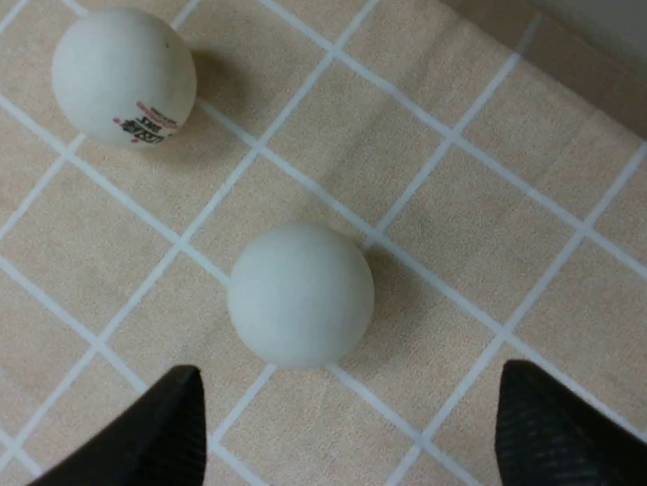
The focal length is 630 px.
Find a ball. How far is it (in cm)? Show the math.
Pixel: (300, 294)
Endpoints: (227, 294), (374, 294)
Size in pixels = 374 − 227 = 147 px
Physical size ≈ 3.9 cm
Depth = focal length × physical size ÷ size in pixels = 630 × 3.9 ÷ 147 = 16.7 cm
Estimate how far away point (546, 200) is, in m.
0.19
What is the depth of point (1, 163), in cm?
20.8
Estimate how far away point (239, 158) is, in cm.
20.3
